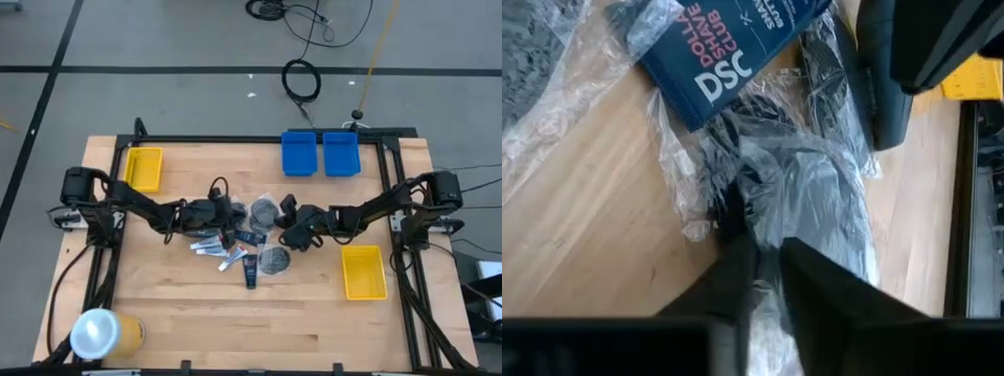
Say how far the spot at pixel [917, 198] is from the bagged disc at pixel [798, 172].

It comes to 230 mm.

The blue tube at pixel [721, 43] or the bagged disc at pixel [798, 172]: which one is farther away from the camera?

The bagged disc is the farther one.

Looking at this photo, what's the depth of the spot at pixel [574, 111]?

Somewhere near 87 mm.

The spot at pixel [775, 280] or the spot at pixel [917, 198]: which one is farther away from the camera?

The spot at pixel [917, 198] is farther.

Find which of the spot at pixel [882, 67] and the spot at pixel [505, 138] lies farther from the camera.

The spot at pixel [882, 67] lies farther out.

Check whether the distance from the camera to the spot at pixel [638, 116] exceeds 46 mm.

yes

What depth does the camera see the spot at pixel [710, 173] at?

Close to 117 mm.

